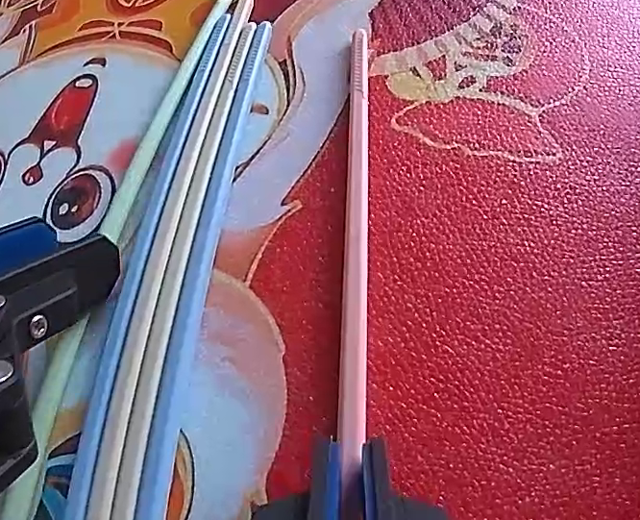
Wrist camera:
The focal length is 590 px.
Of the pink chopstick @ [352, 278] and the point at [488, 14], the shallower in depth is the pink chopstick @ [352, 278].
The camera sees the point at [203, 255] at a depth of 16.0 cm.
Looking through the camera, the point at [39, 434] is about 15.0 cm away.
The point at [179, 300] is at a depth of 15.5 cm.
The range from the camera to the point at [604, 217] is 14.9 cm.
